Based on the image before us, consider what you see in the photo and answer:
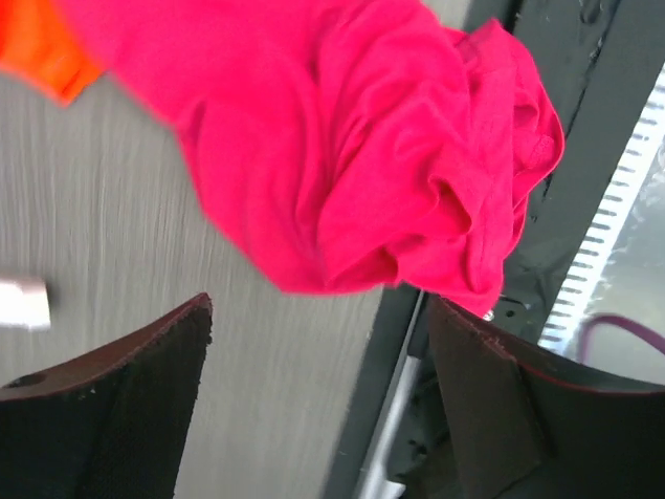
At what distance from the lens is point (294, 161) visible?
257 mm

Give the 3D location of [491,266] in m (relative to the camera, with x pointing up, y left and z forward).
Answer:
(-0.012, -0.111, 0.287)

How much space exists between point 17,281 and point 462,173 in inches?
13.52

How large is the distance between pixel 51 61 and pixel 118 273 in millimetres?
153

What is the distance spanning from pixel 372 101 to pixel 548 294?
0.692ft

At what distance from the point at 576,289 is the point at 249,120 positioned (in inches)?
11.02

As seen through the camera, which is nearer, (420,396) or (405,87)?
(405,87)

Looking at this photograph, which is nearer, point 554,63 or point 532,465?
point 532,465

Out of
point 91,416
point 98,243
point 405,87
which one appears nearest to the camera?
point 91,416

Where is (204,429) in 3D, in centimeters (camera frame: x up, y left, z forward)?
(-16.5, 11.8, 37.5)

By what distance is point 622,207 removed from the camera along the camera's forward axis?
0.30 m

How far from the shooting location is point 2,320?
0.31 m

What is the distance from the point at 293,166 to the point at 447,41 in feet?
0.39

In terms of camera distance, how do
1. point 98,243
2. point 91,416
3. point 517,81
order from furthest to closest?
point 98,243
point 517,81
point 91,416

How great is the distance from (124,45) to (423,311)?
0.913 ft

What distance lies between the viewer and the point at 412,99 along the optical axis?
0.24 metres

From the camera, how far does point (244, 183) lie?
0.26 metres

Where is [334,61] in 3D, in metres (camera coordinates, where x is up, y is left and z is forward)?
(0.108, -0.001, 0.237)

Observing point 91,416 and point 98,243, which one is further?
point 98,243

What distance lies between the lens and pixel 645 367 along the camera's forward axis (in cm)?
34.9

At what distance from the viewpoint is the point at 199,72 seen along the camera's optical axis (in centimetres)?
24.0

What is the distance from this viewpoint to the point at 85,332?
34.3cm

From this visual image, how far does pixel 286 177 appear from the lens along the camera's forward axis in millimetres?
261
